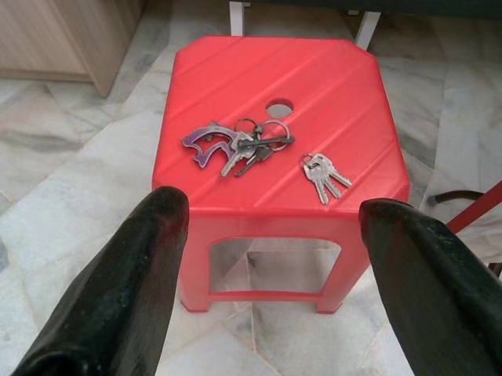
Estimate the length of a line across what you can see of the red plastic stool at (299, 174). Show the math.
Actual size ≈ 25.0 cm
Edges: (154, 173), (406, 176)
Apparent size = √((406 − 154)² + (176 − 173)²) = 252 px
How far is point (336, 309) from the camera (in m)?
0.627
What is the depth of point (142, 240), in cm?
6.8
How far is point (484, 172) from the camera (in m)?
0.833
